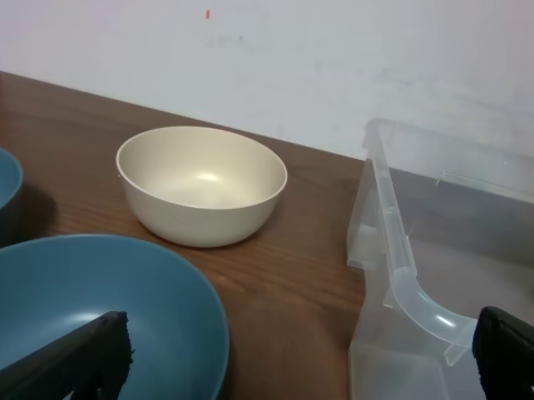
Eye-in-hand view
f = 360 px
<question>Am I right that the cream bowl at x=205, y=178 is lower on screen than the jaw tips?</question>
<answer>No.</answer>
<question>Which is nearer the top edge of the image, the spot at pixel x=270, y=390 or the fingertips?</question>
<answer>The fingertips.</answer>
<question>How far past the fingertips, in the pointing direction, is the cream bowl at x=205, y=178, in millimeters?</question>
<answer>About 335 mm.</answer>
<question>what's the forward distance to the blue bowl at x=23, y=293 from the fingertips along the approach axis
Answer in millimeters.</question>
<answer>About 117 mm.</answer>
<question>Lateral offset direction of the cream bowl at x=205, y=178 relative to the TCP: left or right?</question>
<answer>Left.</answer>
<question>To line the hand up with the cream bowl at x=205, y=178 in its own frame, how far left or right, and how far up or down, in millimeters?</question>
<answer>Left by 109 mm; down by 96 mm.</answer>
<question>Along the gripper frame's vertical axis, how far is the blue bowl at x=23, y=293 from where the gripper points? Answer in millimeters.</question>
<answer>Down by 90 mm.</answer>
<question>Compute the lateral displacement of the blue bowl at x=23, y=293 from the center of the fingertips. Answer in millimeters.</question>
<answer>Left by 182 mm.</answer>
